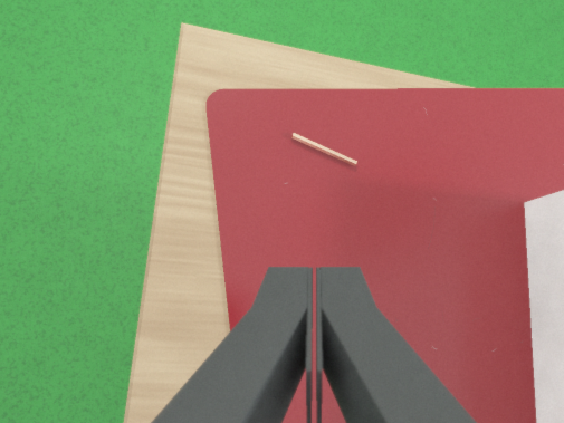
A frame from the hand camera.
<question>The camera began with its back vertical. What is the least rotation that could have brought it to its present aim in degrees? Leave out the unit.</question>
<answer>74</answer>
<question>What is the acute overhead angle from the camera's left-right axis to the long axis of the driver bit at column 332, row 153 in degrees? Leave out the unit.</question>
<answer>21</answer>
